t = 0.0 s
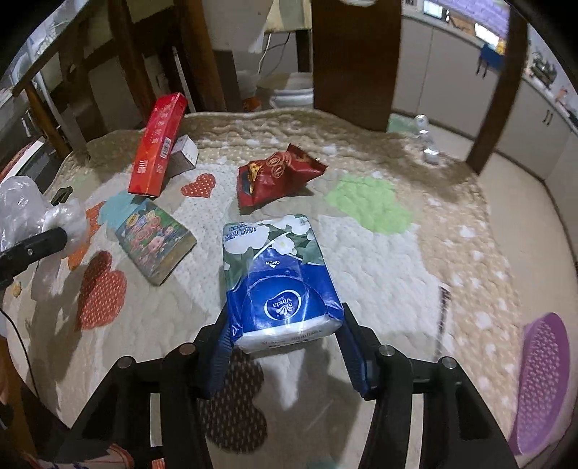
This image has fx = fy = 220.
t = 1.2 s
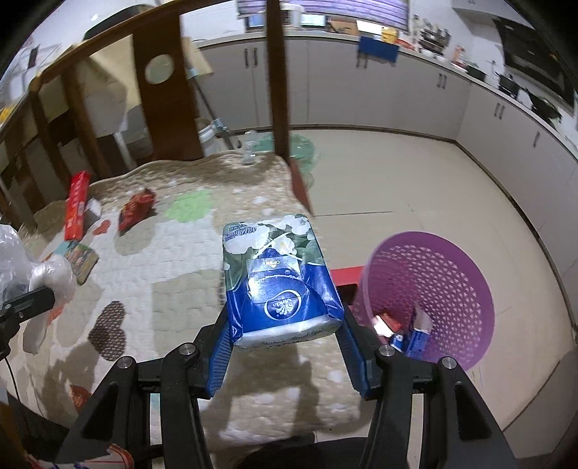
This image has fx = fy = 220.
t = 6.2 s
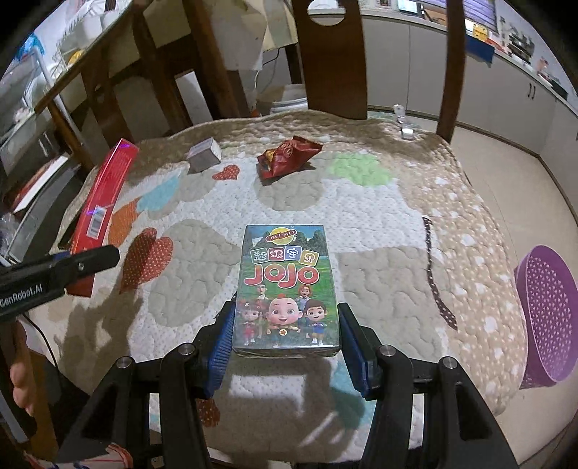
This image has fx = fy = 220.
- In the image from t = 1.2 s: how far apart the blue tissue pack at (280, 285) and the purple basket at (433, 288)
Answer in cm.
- approx 35.2 centimetres
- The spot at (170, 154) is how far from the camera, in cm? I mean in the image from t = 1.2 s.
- It's about 33.6 centimetres away.
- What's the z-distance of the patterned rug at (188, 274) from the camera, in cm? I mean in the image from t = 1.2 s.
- 23.9 centimetres, roughly.
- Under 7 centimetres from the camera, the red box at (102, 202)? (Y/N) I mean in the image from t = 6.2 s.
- N.
